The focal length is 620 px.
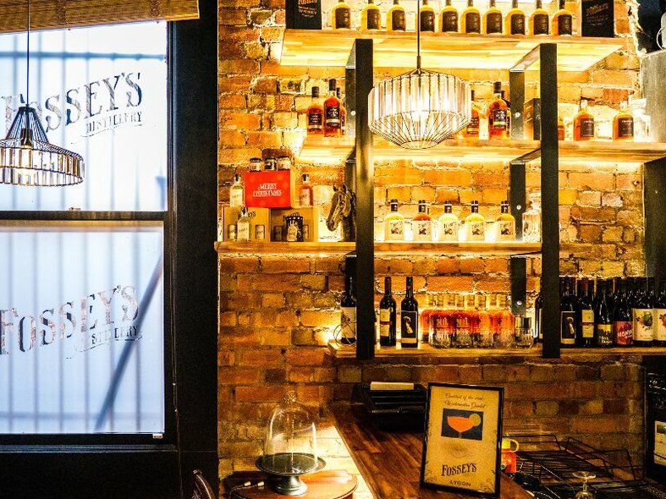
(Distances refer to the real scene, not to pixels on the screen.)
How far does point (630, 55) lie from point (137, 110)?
2.50 meters

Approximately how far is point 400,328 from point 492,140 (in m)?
0.97

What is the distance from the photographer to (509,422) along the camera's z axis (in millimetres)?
3040

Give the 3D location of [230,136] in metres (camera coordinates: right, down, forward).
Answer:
(-0.50, -0.55, 3.02)

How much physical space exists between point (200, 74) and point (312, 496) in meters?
2.00

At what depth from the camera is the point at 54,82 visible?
3107 millimetres

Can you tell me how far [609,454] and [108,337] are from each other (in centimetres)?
254

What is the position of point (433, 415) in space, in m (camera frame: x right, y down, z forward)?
(0.33, 0.54, 2.02)

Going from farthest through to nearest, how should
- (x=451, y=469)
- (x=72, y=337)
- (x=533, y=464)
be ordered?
(x=72, y=337) > (x=533, y=464) > (x=451, y=469)

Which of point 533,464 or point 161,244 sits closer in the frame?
point 533,464

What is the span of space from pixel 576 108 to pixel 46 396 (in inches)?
119

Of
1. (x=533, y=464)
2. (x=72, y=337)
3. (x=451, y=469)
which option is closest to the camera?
(x=451, y=469)

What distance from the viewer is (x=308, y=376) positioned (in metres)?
3.00

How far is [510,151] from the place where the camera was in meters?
2.82

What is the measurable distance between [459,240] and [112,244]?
5.55ft

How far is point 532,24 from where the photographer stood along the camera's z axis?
2.82 meters

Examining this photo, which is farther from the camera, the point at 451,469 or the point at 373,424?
the point at 373,424

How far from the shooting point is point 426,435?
2004 millimetres

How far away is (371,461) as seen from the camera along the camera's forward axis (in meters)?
2.14

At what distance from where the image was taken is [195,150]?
300 cm

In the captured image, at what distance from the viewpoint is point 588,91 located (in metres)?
3.13

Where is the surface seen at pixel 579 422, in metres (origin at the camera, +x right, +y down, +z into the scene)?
(1.22, 0.86, 3.07)
